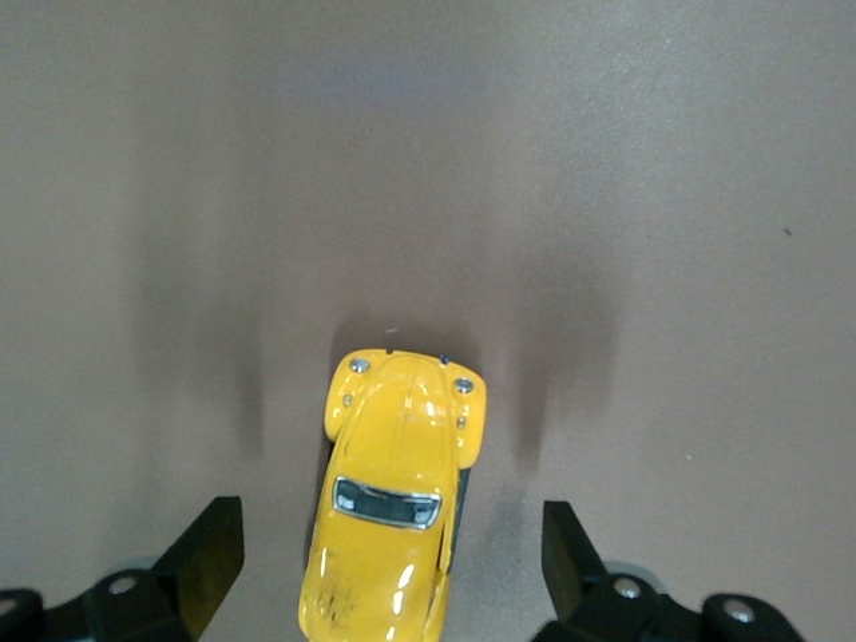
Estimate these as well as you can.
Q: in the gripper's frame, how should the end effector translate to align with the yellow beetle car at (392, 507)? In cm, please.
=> left by 0 cm; up by 1 cm
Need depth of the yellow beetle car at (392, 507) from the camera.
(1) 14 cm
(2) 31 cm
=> 1
